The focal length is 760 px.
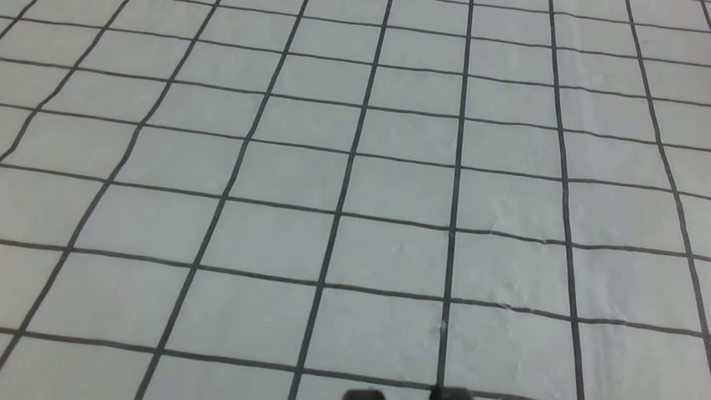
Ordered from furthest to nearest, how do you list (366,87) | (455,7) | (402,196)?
(455,7) > (366,87) > (402,196)

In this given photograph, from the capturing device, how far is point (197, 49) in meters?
0.389

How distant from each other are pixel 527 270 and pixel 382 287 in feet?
0.190

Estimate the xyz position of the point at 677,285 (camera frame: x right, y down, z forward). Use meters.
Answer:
(0.124, 0.033, 0.287)

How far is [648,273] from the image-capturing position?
291mm

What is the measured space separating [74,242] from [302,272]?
3.32 inches

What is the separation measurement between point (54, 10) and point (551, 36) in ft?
0.874

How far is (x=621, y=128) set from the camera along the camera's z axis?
0.365 meters

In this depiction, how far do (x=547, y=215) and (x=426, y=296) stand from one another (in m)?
0.073

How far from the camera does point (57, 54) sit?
0.377 meters

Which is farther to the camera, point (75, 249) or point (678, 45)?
point (678, 45)

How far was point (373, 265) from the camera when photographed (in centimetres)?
28.4

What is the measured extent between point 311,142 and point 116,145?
0.083 metres

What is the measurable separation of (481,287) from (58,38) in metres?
0.249

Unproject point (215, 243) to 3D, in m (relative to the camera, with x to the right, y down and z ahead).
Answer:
(-0.053, 0.017, 0.287)

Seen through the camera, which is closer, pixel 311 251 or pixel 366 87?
pixel 311 251

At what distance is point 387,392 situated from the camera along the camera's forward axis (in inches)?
9.53

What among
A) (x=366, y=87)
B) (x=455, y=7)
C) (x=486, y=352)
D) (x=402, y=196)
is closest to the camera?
(x=486, y=352)

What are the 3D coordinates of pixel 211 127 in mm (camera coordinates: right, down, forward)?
(-64, -32, 341)

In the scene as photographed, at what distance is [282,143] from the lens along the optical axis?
0.337m

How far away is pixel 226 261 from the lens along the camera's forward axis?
0.922 feet

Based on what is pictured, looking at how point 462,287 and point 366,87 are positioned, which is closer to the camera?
point 462,287

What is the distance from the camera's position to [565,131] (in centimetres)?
35.9
